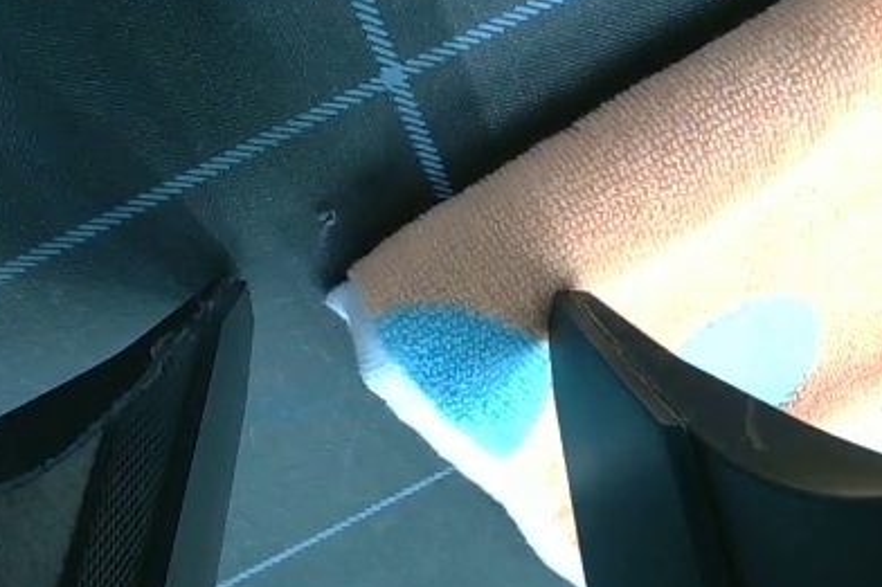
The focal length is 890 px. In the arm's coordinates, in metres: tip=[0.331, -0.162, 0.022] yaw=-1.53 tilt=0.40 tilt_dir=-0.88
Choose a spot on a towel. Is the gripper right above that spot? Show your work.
Towel: at (862, 208)
Where the gripper would land: (398, 297)
Offset right in the picture: about 0.105 m
Offset up in the picture: about -0.009 m (measured parallel to the ground, though from here the point appears above the landing spot)
Picture right, in the arm's axes = (cos(yaw), sin(yaw)) = (cos(-1.53), sin(-1.53)) = (0.041, -0.999)
Picture up, in the arm's axes = (-sin(yaw), cos(yaw)) = (0.999, 0.041)
Move = offset right * picture right + offset up * picture up = 0.105 * (0.041, -0.999) + (-0.009) * (0.999, 0.041) = (-0.005, -0.105) m
Goal = tip + move = (0.331, -0.162) + (-0.005, -0.105) = (0.326, -0.267) m
Length of the move = sqrt((-0.005)^2 + (-0.105)^2) = 0.105 m
Lined up (within 0.02 m)? 0.105 >= 0.02, so no
